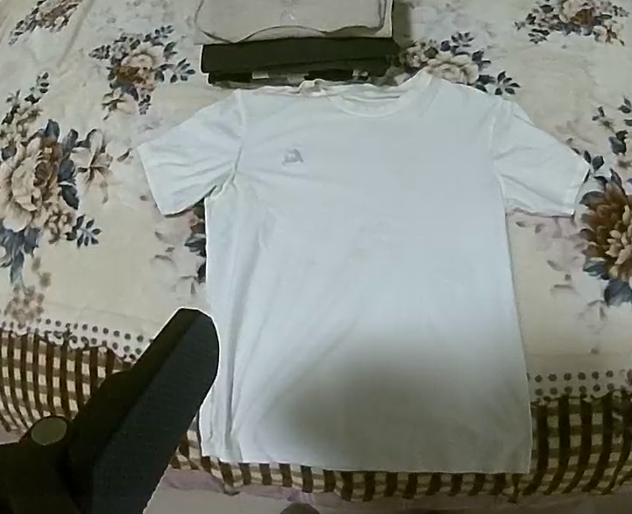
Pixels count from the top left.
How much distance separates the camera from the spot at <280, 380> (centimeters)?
88.3 centimetres

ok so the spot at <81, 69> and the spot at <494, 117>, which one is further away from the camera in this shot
the spot at <81, 69>

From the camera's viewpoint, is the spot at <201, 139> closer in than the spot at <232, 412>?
no

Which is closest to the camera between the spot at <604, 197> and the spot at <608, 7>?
the spot at <604, 197>

